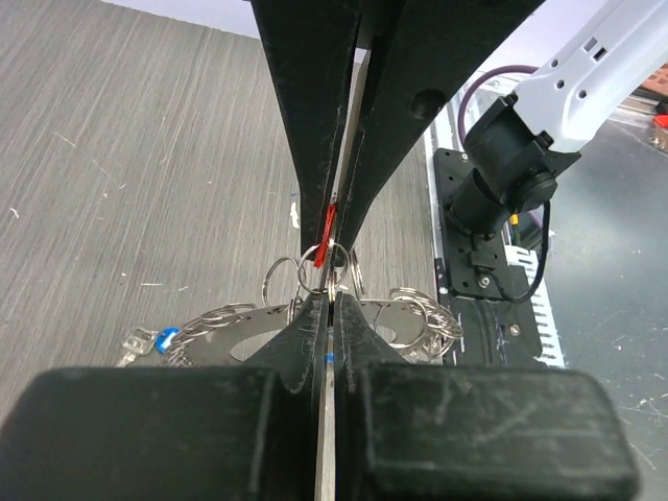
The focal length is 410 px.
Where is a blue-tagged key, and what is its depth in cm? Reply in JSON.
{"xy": [161, 338], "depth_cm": 32.6}
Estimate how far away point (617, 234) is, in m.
0.52
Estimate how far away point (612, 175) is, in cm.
57.6
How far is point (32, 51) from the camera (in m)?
0.45
